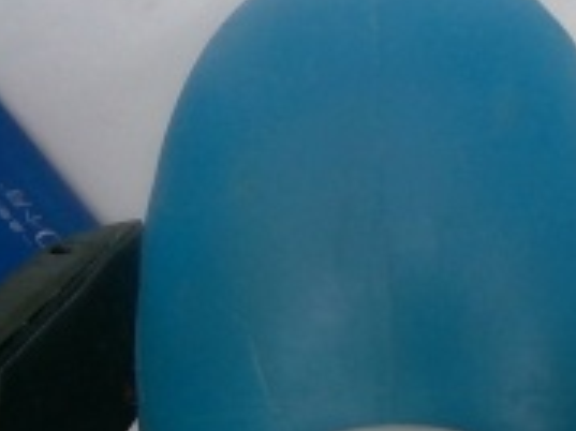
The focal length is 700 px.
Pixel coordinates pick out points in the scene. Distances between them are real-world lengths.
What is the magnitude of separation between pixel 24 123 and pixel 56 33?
31mm

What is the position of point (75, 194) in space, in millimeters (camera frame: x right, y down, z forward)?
(-68, -7, 241)

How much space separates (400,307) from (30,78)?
194mm

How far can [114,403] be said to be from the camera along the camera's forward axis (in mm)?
93

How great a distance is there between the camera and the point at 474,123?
3.27 inches

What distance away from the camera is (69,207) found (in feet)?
0.763

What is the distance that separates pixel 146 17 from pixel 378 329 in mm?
177

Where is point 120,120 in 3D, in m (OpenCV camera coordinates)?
(-0.053, -0.031, 0.235)

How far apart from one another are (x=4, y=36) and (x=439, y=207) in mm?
194

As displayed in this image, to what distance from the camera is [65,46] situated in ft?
0.754

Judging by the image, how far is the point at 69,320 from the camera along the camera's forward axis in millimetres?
82

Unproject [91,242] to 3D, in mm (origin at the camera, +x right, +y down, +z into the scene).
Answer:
(-25, 4, 97)

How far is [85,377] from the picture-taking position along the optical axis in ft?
0.280

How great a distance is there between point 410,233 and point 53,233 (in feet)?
0.540

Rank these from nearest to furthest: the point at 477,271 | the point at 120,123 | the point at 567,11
1. the point at 477,271
2. the point at 567,11
3. the point at 120,123

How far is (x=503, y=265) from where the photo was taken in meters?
0.073

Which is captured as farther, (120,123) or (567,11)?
(120,123)

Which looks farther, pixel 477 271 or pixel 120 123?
pixel 120 123

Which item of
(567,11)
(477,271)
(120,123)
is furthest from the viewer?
(120,123)

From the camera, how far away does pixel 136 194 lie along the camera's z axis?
242 mm

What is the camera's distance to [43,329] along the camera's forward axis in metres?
0.077

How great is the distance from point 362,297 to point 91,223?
0.179 meters
